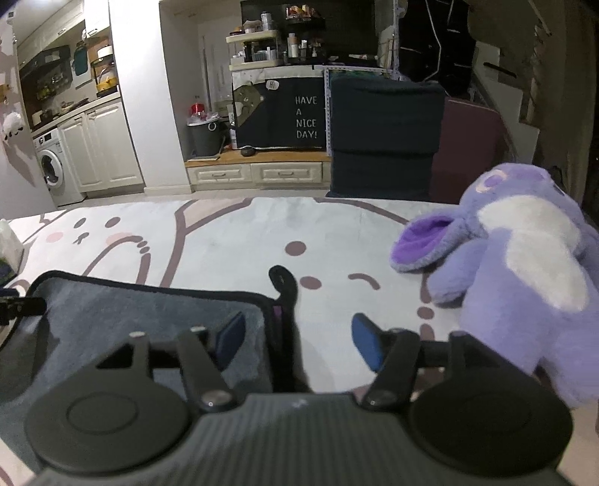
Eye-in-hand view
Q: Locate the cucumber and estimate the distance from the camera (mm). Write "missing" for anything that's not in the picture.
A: missing
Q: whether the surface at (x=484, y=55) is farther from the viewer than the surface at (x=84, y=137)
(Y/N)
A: N
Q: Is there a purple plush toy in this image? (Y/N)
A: Y
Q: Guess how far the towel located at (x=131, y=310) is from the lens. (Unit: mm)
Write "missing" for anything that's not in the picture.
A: 194
